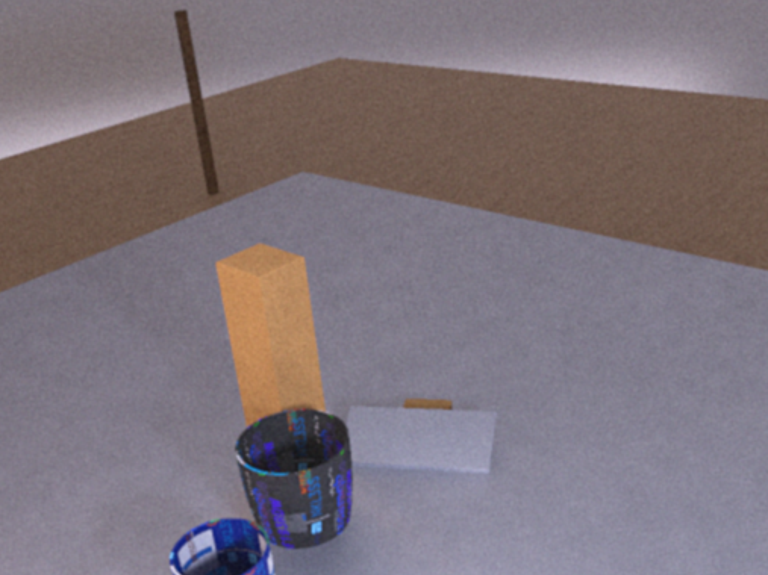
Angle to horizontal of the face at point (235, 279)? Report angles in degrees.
89°

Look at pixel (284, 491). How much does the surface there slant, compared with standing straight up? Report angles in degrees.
1°

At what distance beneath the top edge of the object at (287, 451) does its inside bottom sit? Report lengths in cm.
8 centimetres

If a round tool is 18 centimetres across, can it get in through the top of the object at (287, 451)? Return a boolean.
false

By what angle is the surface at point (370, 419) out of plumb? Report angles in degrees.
76°

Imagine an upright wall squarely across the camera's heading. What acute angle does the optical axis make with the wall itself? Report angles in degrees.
65°

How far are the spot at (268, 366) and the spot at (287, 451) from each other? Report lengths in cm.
9 centimetres

